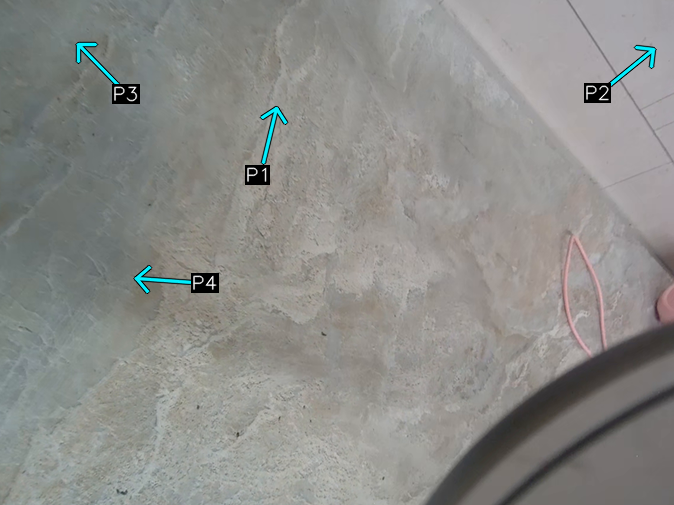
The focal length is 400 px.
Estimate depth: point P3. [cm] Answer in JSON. {"result_cm": 23.0}
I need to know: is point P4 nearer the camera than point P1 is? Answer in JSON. {"result": true}
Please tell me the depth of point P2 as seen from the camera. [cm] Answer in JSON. {"result_cm": 38.9}
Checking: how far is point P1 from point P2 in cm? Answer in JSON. {"result_cm": 37.9}
